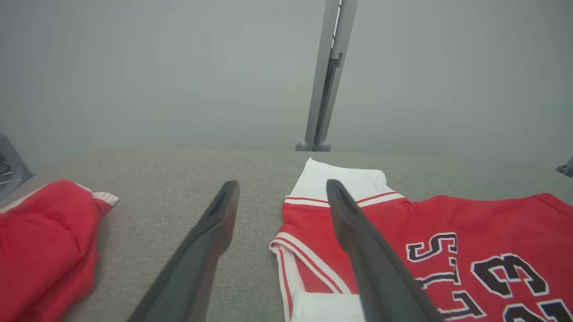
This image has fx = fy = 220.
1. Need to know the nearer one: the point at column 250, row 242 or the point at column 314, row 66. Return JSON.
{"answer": "point at column 250, row 242"}
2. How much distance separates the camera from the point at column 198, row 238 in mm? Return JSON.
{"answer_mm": 73}
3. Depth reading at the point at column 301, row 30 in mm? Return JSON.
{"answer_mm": 533}
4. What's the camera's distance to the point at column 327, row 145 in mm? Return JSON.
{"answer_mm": 736}
